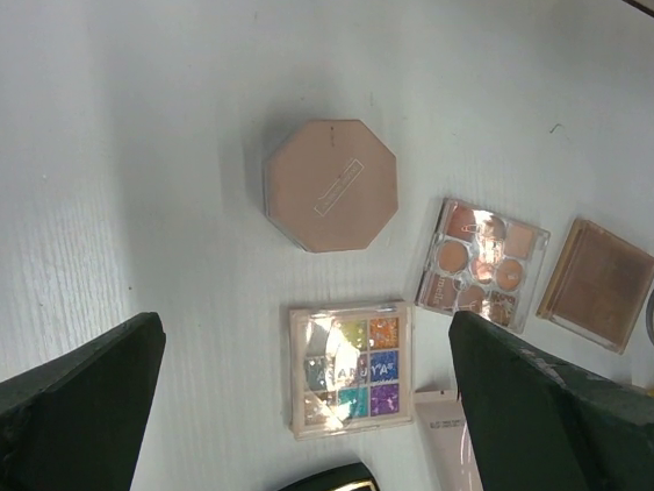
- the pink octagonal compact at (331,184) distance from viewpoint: 24.3 cm
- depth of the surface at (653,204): 34.2 cm
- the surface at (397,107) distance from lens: 28.2 cm
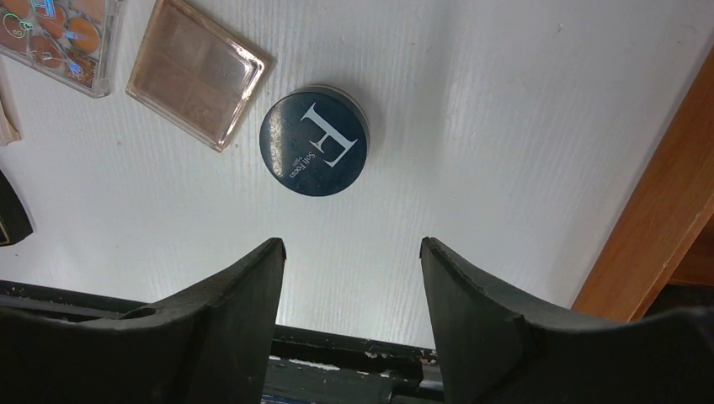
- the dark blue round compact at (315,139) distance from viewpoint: 20.8 cm
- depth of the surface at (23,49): 22.2 cm
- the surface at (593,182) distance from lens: 22.8 cm
